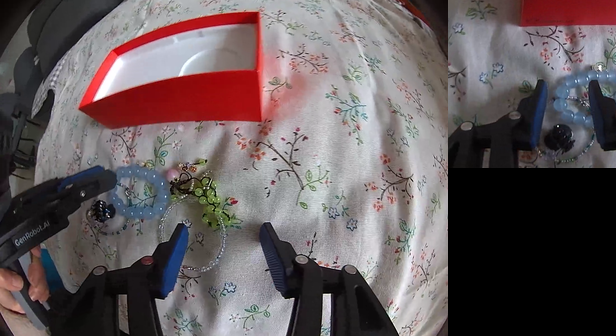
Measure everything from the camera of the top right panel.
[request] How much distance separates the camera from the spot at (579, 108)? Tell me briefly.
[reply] About 13.9 cm.
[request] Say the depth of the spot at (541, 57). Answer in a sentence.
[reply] It's 13.3 cm away.
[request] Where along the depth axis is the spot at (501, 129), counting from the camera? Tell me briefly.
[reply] Approximately 7.8 cm.
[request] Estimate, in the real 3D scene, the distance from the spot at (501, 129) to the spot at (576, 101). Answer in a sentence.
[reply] They're about 8.2 cm apart.
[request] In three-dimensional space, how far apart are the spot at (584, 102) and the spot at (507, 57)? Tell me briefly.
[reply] Looks like 7.8 cm.
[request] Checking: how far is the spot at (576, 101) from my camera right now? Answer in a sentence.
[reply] It's 13.9 cm away.
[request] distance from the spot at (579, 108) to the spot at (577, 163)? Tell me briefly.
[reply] 5.4 cm
